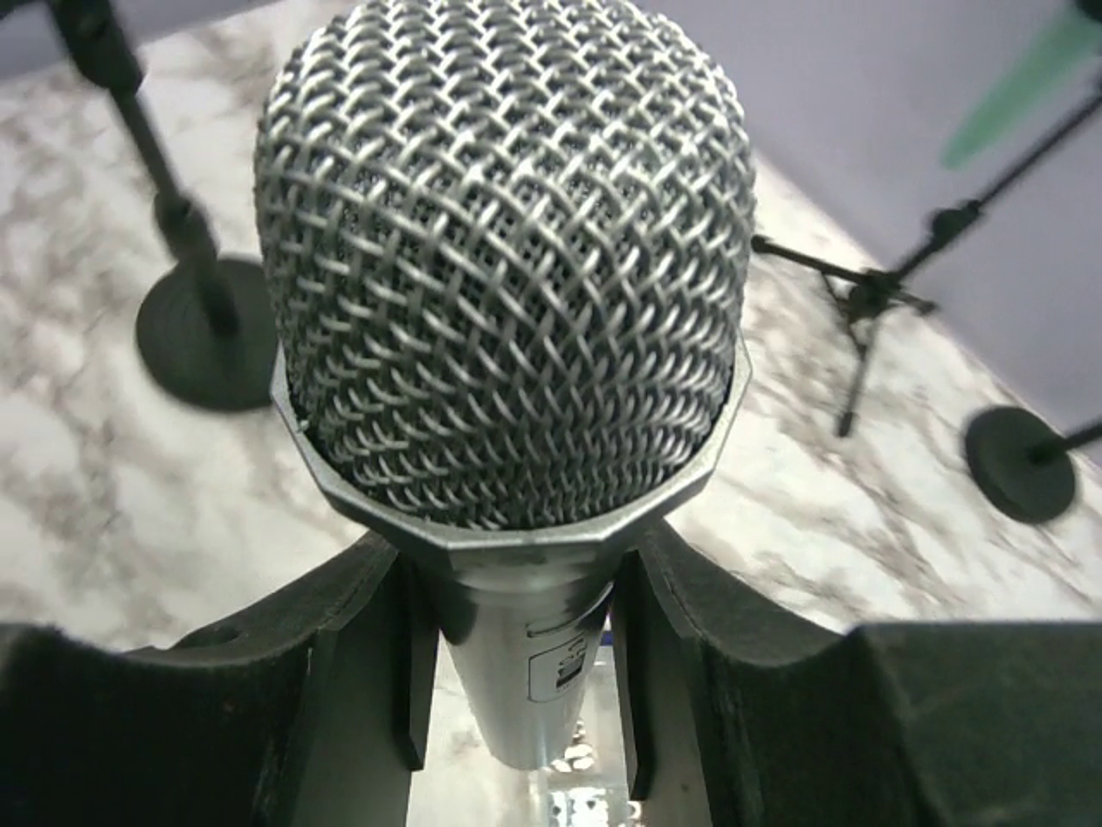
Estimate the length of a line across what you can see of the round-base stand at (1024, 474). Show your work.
Actual span ≈ 10.4 cm
Endpoints: (989, 408), (1049, 519)
Apparent span = √((1049 - 989)² + (519 - 408)²) = 126 px
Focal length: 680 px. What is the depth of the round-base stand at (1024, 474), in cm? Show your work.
Depth = focal length · actual span / apparent span = 680 · 10.4 / 126 = 56.1 cm
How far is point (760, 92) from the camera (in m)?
0.653
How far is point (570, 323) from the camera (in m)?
0.062
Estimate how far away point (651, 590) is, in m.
0.087
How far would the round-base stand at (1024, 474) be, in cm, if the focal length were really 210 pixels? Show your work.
Depth = focal length · actual span / apparent span = 210 · 10.4 / 126 = 17.3 cm
